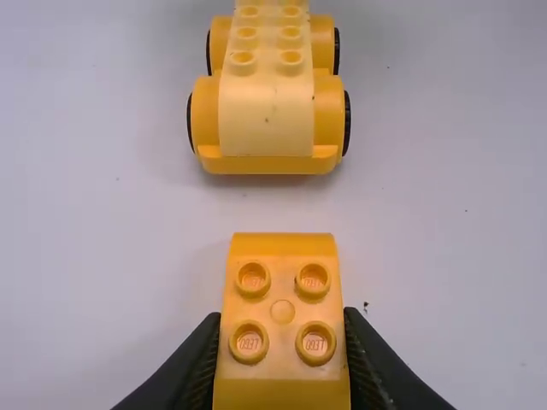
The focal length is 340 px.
Tell me the distance between the camera and pixel 245,73. Report lengths in centimeters. Answer: 11.1 cm.
Tell me the distance between the camera and the curved yellow block located at 282,312. Report lengths in centimeters. Answer: 8.6 cm.
Tell me the distance between the camera and pixel 427,340. Report lengths in centimeters. Answer: 10.1 cm.
Tell me the distance between the camera and pixel 389,38. Report lengths in centimeters. Answer: 19.6 cm.
